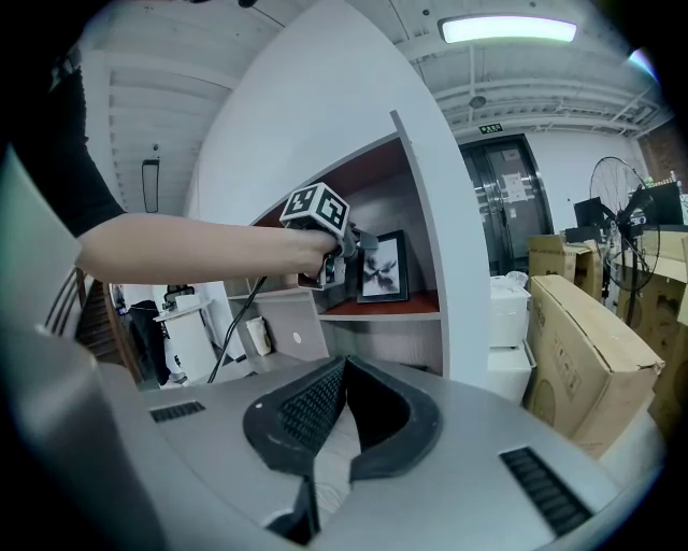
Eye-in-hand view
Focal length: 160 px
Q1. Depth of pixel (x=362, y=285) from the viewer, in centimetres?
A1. 36.3 centimetres

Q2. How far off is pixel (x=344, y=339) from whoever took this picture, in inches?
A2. 16.3 inches

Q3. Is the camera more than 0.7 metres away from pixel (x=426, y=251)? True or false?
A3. False

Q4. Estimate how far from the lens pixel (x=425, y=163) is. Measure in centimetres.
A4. 28.4 centimetres

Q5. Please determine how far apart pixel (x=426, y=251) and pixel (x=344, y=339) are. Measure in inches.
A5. 11.7 inches

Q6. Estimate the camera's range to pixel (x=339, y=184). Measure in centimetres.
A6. 32.5 centimetres

